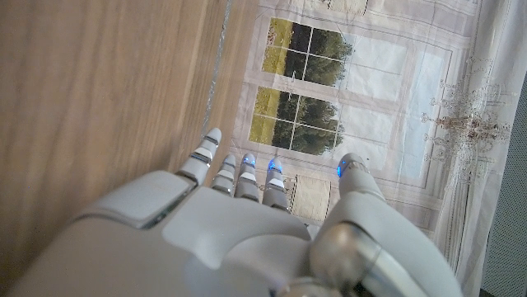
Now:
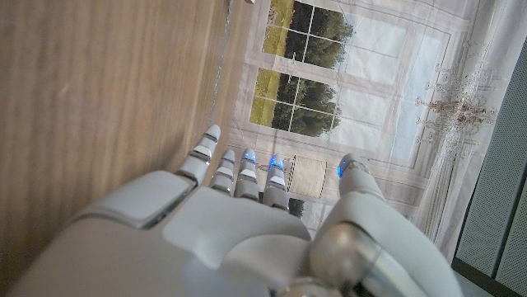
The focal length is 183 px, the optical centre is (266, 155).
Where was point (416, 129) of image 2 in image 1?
[424, 146]
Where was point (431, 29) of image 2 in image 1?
[431, 46]
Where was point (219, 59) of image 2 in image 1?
[213, 74]
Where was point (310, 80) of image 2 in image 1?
[310, 97]
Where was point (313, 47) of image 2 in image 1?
[312, 65]
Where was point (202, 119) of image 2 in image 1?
[191, 135]
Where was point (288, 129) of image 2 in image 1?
[289, 148]
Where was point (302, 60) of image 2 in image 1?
[302, 78]
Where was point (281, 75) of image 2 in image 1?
[281, 93]
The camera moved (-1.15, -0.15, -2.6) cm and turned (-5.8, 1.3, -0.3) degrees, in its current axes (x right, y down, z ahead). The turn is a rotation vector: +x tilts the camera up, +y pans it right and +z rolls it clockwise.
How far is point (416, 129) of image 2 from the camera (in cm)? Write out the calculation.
In image 1: (424, 146)
Lens distortion: small
With the camera's turn undone = (424, 146) rotated by (5.8, -1.3, 0.3) degrees = (418, 128)
Disparity in x = 418 - 416 = 2 px, too small to triangulate
Depth by eye ≈ 58.8 cm
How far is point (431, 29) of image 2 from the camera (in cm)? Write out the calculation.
In image 1: (431, 46)
Lens distortion: small, but non-square pixels can throw off triangulation
Depth by eye ≈ 55.0 cm
